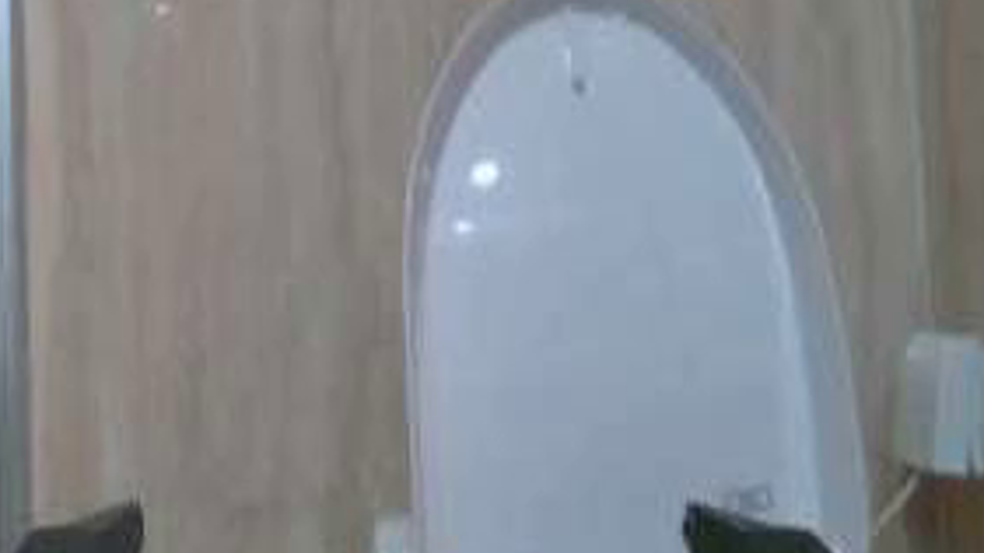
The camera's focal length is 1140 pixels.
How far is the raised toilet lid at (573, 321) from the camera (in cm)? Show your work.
True size: about 38.6 cm
Edge pixels: (404, 332), (834, 306)
Apparent size = sqrt((834 - 404)^2 + (332 - 306)^2) = 431 px
Depth = focal length * true size / apparent size = 1140 * 38.6 / 431 = 102.1 cm
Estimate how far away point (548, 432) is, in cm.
101.2
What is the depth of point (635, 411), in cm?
102.5
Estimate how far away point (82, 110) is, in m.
1.28
